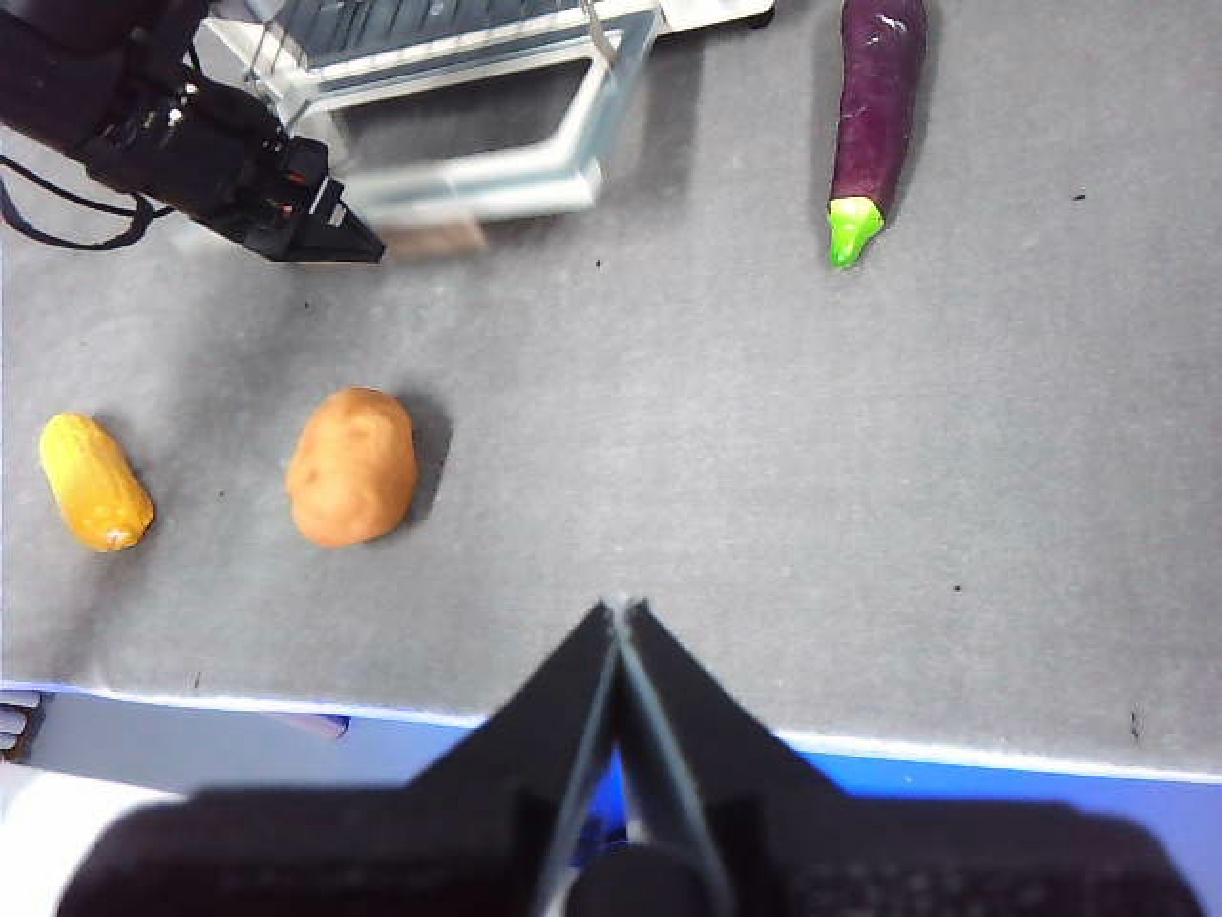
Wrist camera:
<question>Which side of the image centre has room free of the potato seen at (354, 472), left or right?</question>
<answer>right</answer>
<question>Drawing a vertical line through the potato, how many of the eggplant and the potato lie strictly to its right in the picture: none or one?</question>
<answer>one</answer>
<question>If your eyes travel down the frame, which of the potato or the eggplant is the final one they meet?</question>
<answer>the potato</answer>
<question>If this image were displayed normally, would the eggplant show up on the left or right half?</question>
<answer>right</answer>
